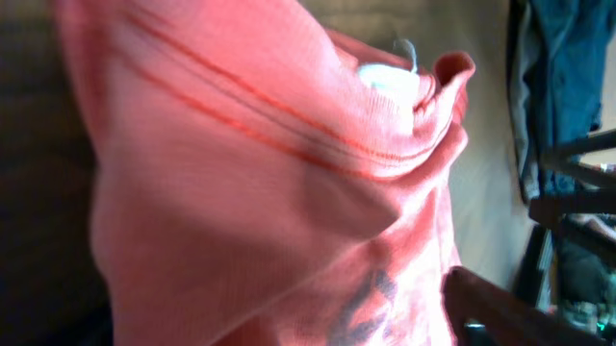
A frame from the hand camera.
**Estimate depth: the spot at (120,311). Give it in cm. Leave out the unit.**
6.7

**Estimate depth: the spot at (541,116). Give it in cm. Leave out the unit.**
41.0

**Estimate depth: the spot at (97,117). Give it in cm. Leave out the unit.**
8.0

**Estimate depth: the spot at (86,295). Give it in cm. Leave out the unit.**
8.2

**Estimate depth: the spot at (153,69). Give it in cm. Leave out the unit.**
8.8

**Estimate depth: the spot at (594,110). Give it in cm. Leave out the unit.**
49.9

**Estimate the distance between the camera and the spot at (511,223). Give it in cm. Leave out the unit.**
43.2

